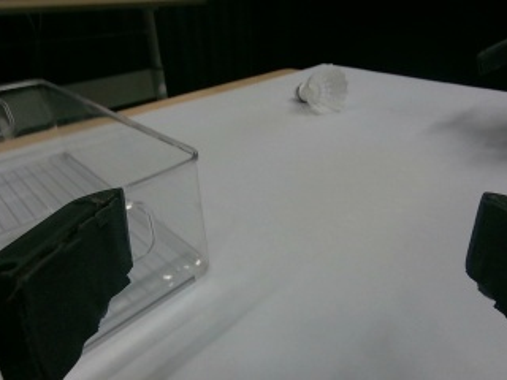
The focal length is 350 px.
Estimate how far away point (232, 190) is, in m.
0.295
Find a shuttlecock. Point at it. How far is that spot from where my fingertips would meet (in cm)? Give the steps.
Where the fingertips would meet: pixel (295, 213), depth ≈ 11.4 cm
Shuttlecock: pixel (324, 87), depth ≈ 46.9 cm
Forward = object depth - fingertip depth = 46.9 - 11.4 = 35.5 cm
Right of the fingertips ≈ 6.9 cm
Down from the fingertips ≈ -14.7 cm
Straight-line distance = sqrt(forward^2 + right^2 + down^2) = sqrt(35.5^2 + 6.9^2 + (-14.7)^2) = 39.0 cm
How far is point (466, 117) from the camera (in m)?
0.448
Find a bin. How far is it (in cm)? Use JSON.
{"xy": [168, 181], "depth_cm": 16.3}
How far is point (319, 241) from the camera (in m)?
0.238
